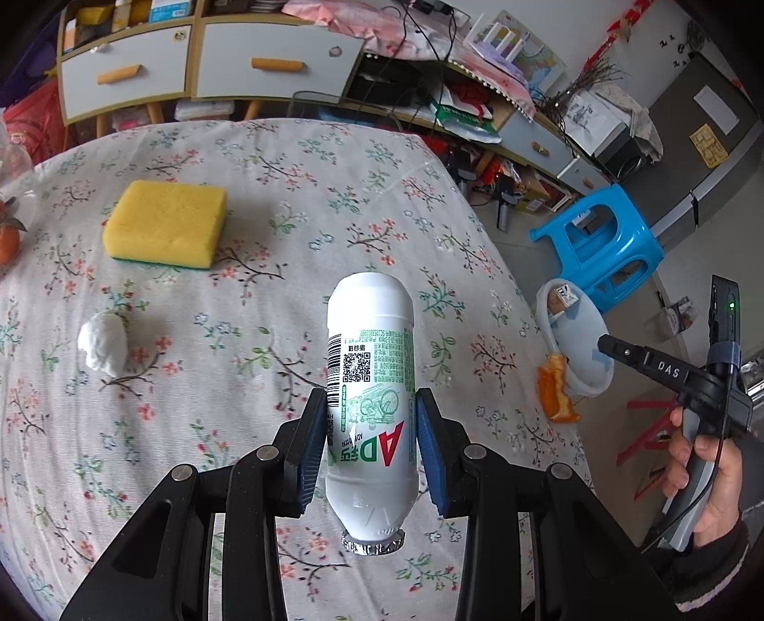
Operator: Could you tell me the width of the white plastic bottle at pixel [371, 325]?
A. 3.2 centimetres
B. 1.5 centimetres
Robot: A.
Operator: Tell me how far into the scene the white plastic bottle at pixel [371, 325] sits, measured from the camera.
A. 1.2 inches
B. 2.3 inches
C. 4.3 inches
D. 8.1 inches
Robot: C.
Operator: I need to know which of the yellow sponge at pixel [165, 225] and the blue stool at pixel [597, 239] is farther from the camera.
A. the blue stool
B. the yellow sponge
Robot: A.
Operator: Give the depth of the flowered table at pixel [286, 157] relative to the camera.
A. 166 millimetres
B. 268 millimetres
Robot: B.
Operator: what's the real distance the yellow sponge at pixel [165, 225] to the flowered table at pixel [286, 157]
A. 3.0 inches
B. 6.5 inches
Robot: B.
